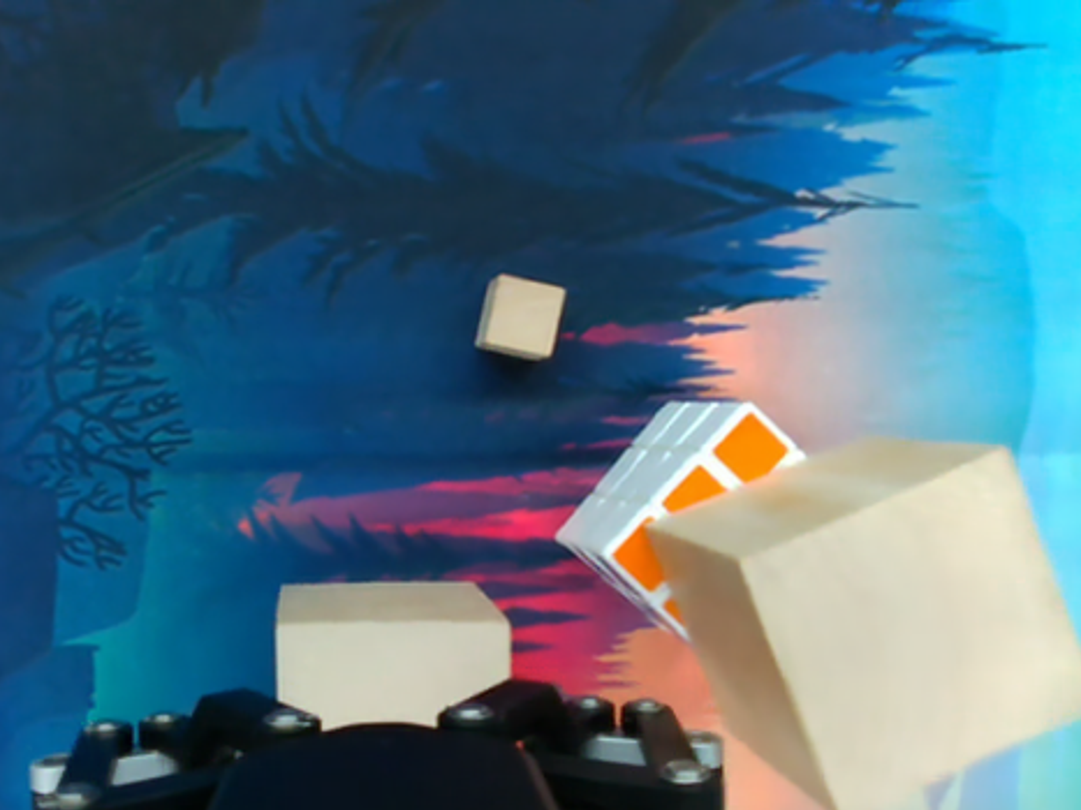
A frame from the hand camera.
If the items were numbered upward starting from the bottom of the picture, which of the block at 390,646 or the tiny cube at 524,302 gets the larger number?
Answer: The tiny cube.
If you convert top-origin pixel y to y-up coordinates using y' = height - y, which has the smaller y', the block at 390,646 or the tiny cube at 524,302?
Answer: The block.
